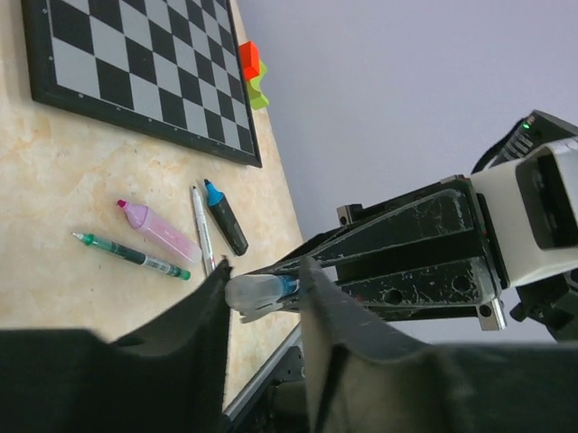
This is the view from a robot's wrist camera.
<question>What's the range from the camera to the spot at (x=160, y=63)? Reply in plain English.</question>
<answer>The distance from the camera to the spot at (x=160, y=63) is 37.0 centimeters.</answer>
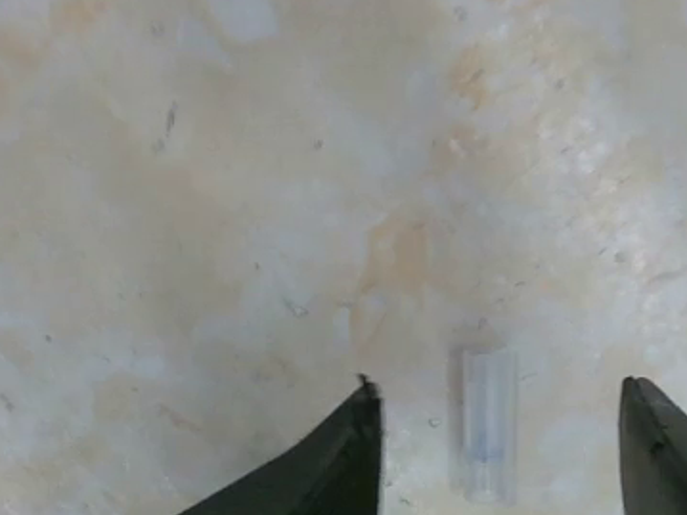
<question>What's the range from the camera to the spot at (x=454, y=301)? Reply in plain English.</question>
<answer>The distance from the camera to the spot at (x=454, y=301) is 21.3 centimeters.</answer>
